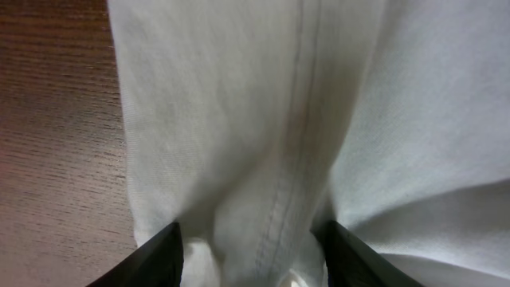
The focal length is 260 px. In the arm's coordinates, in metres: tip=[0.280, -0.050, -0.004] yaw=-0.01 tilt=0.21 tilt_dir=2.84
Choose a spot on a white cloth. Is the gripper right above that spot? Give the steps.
White cloth: at (253, 76)
Going straight down, the gripper lands at: (256, 224)
Offset right in the image ≈ -0.002 m
Offset up in the image ≈ 0.057 m
Image right, in the arm's axes = (cos(yaw), sin(yaw)) = (cos(-0.01), sin(-0.01)) = (1.000, -0.010)
Image up, in the arm's axes = (-sin(yaw), cos(yaw)) = (0.010, 1.000)
Move = offset right × image right + offset up × image up = -0.002 × (1.000, -0.010) + 0.057 × (0.010, 1.000) = (-0.001, 0.057) m
Goal = tip + move = (0.280, -0.050) + (-0.001, 0.057) = (0.279, 0.007) m
Distance to move = √((-0.001)² + 0.057²) = 0.057 m
Lined up (within 0.02 m)? 0.057 ≥ 0.02, so no
